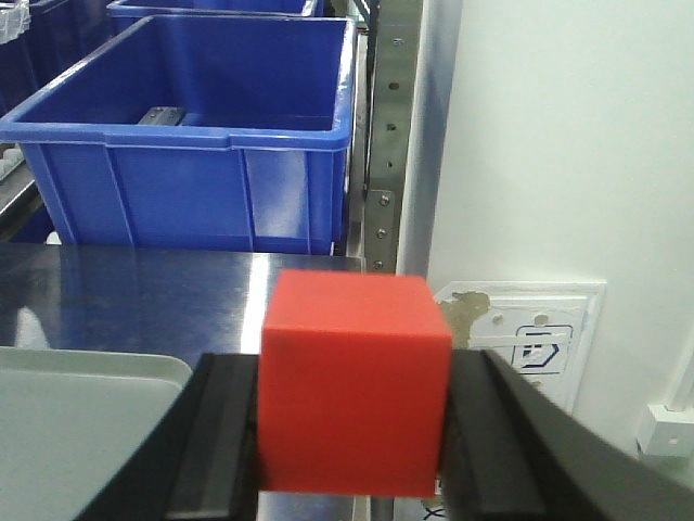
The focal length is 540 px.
Measured side to side, is the plain bright red block larger than 0.02 metres? (Y/N) Y
Nearer to camera: the plain bright red block, or the grey tray? The plain bright red block is nearer.
